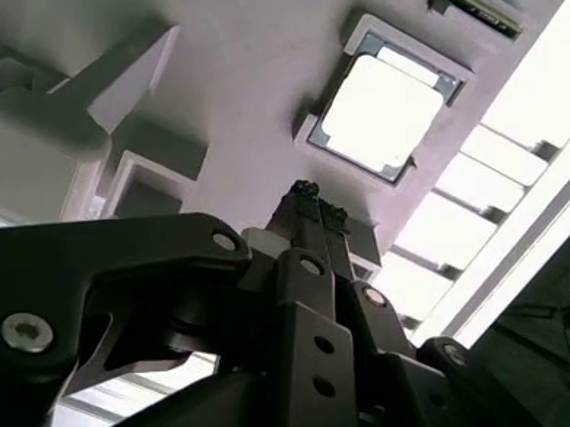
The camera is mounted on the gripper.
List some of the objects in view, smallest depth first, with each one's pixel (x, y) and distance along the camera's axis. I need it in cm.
1. gray plastic block: [114, 84], 17.6 cm
2. gray plastic block: [367, 24], 23.8 cm
3. gray plastic block: [145, 151], 25.1 cm
4. white square block: [380, 113], 25.4 cm

